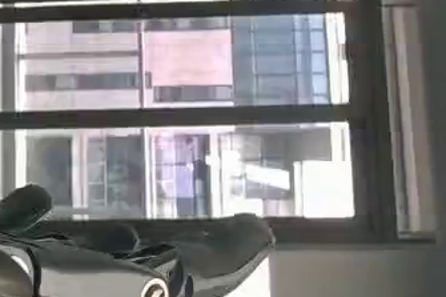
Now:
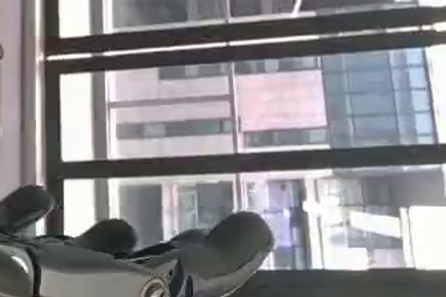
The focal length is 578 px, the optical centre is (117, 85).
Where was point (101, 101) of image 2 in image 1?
[11, 53]
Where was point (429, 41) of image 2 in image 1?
[328, 8]
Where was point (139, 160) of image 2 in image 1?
[48, 112]
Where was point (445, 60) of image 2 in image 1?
[339, 27]
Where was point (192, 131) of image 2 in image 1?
[102, 84]
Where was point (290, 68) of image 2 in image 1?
[202, 27]
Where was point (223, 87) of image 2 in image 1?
[133, 42]
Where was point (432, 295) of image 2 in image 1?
[309, 240]
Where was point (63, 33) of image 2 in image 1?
out of view
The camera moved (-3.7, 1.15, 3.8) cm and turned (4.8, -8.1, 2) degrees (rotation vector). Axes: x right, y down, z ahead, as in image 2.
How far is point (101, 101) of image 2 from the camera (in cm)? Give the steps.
Same point in image 1: (11, 53)
Lens distortion: small
Corrected for the turn = (11, 53) rotated by (-4.8, 8.1, -2) degrees = (94, 104)
Shift in x = 94 - 101 = -7 px, too small to triangulate
Estimated depth: about 285.9 cm
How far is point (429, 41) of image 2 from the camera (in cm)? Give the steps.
Same point in image 1: (328, 8)
Lens distortion: small
Corrected for the turn = (328, 8) rotated by (-4.8, 8.1, -2) degrees = (422, 44)
Shift in x = 422 - 429 = -7 px, too small to triangulate
Estimated depth: about 243.4 cm
